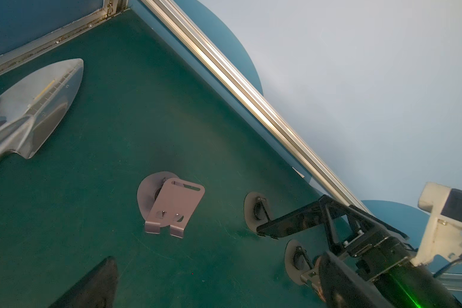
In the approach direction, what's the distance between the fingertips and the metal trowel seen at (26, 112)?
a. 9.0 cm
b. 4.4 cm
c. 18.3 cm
c
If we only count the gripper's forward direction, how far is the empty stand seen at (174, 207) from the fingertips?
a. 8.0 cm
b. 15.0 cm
b
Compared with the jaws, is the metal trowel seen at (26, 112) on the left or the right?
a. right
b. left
b
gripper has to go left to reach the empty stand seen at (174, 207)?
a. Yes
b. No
a
